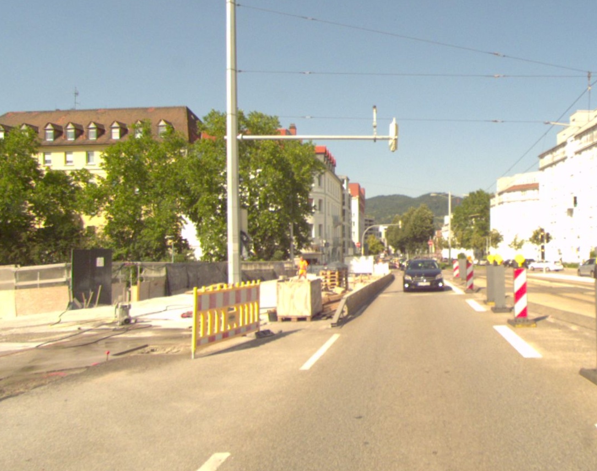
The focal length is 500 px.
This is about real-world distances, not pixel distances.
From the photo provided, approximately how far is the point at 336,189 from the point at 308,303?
6858cm

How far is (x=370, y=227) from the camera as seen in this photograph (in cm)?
6502

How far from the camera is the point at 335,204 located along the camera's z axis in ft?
254

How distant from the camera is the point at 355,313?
14.0 meters

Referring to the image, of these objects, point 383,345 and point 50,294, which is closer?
point 383,345

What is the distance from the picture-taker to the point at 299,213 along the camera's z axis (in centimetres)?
4968

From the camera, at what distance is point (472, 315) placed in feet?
40.6

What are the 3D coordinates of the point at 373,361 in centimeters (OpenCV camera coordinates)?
(124, 199, 780)

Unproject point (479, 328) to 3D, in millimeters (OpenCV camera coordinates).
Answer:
(3980, 2033, 10248)

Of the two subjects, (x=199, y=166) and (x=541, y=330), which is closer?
(x=541, y=330)

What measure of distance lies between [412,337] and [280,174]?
3824 cm

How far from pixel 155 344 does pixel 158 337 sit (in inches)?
38.5

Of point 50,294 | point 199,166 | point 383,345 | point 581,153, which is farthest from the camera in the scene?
point 581,153

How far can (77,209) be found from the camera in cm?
6244

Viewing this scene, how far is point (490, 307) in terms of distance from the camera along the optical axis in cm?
1371

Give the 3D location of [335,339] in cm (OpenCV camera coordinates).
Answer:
(84, 210, 1013)

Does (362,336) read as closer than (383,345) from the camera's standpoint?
No

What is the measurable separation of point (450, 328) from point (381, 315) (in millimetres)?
3296

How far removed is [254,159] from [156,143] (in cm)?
1332

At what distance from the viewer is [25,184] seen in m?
62.9

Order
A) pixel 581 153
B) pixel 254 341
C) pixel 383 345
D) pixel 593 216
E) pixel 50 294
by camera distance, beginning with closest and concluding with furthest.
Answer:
pixel 383 345
pixel 254 341
pixel 50 294
pixel 593 216
pixel 581 153

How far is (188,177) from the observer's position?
48.4 metres

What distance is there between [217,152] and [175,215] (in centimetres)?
716
